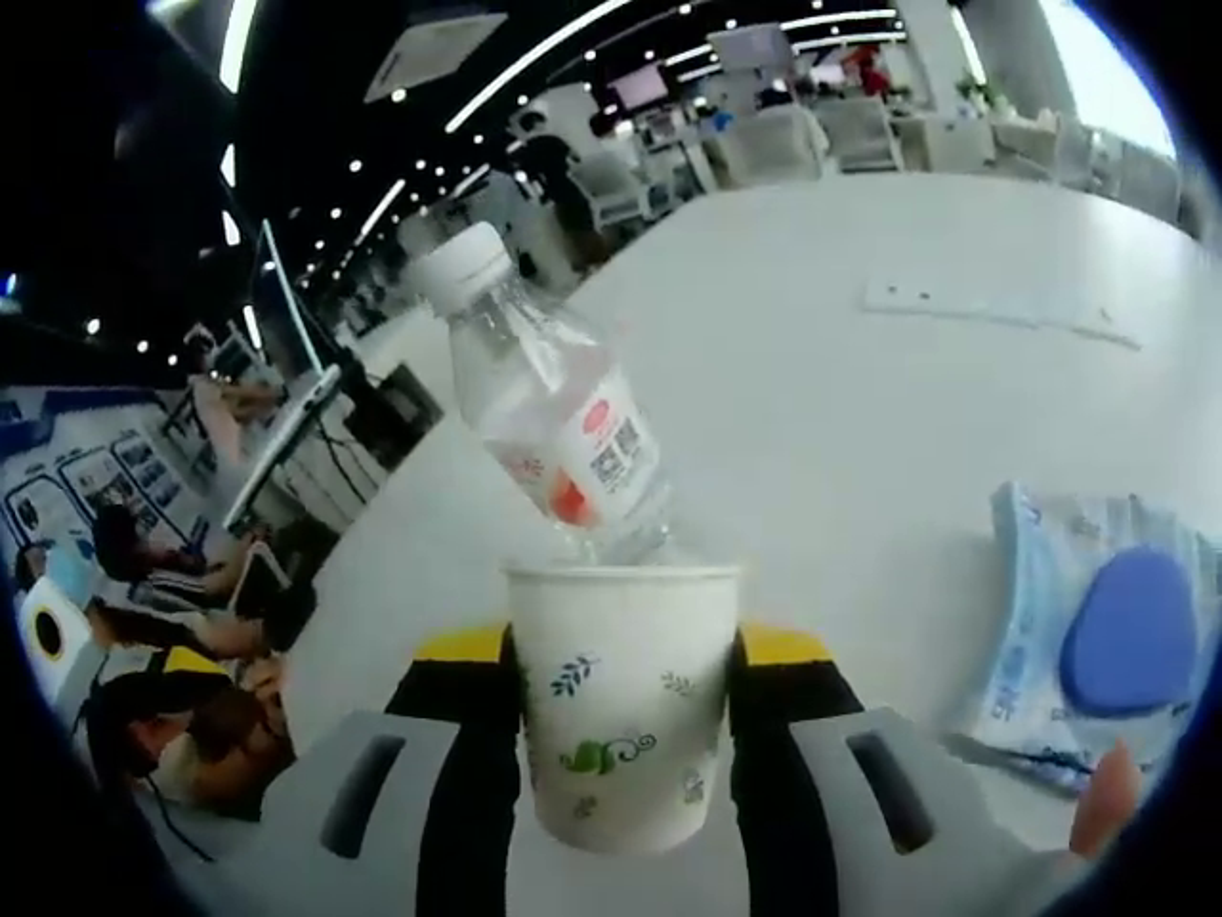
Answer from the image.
- If you read the image row by row starting at the top edge, which of the cup or the bottle @ (554, 430) comes up first?
= the bottle
- If the picture were flipped upside down, would the bottle @ (554, 430) be above the cup?
= no
- In a re-render with exponential distance fog, which would show weaker contrast, the bottle @ (554, 430) or the cup?
= the bottle
